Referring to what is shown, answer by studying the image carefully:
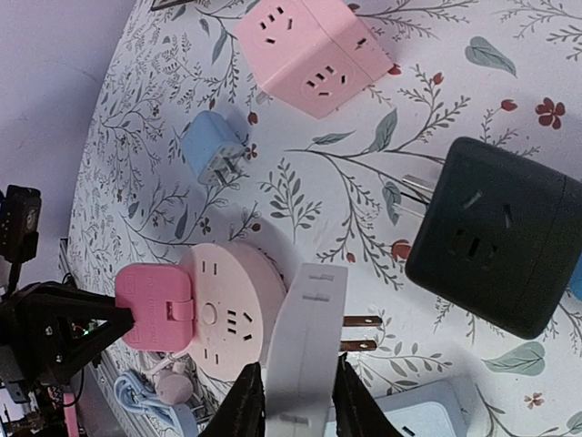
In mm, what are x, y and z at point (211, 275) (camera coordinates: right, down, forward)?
(-55, 40, 204)

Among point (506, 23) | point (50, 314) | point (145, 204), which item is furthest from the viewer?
point (145, 204)

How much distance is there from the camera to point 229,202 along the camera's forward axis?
23.7 centimetres

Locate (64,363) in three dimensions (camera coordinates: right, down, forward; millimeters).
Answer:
(-161, 104, 160)

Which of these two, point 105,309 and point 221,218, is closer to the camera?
point 105,309

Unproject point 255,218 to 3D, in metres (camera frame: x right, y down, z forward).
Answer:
(-0.026, 0.002, 0.220)

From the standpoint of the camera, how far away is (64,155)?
516 millimetres

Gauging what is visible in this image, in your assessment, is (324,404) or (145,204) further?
(145,204)

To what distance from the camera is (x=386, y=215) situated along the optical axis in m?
0.165

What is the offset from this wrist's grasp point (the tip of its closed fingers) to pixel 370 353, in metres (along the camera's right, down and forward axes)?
(0.044, 0.028, 0.073)

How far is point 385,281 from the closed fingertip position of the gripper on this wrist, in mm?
88

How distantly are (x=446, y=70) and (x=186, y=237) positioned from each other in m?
0.241

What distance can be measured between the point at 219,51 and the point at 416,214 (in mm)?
227

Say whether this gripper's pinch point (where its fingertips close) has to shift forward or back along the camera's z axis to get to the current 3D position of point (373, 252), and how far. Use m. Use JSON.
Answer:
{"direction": "forward", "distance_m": 0.075}

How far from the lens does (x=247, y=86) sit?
232mm

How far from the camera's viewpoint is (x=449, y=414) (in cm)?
11.4

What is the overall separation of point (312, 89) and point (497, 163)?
10.4cm

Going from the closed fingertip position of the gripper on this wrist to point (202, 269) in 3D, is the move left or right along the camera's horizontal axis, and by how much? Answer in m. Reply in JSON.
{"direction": "left", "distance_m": 0.065}

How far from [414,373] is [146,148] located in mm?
338

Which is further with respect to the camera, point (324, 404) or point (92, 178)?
point (92, 178)

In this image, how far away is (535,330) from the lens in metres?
0.076

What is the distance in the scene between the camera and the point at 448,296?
0.313ft

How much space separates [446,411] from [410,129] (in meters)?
0.146

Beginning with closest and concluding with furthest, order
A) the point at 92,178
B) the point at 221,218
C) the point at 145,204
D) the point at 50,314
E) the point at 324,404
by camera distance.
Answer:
the point at 324,404
the point at 50,314
the point at 221,218
the point at 145,204
the point at 92,178

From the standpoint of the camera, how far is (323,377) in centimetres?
7.4

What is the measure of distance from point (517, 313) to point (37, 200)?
0.936 feet

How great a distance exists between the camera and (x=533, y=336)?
77 millimetres
